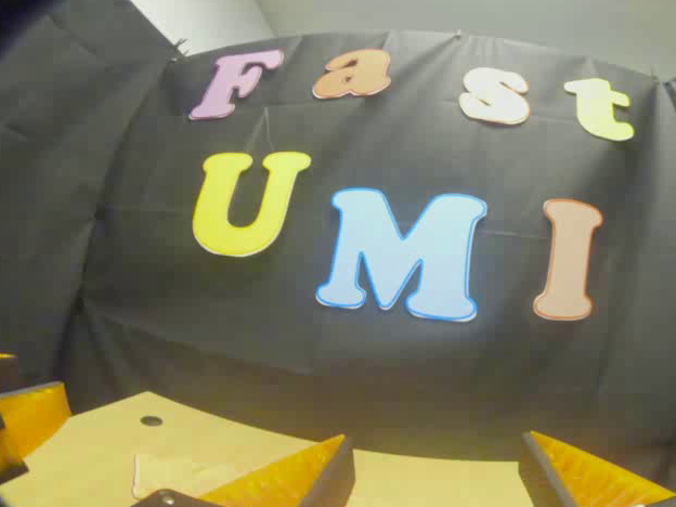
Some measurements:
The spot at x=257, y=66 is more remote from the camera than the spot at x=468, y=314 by 365 mm.
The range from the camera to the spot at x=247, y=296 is 801 mm.
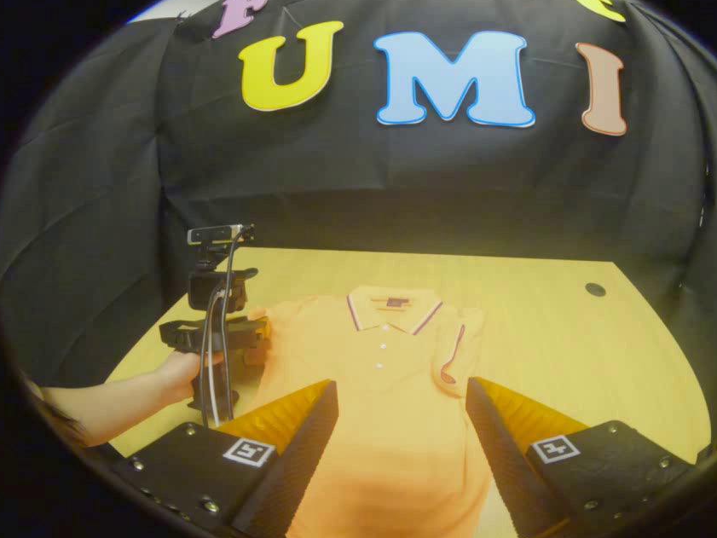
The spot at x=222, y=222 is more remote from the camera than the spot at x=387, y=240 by 115 mm.
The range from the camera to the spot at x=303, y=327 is 459 mm.
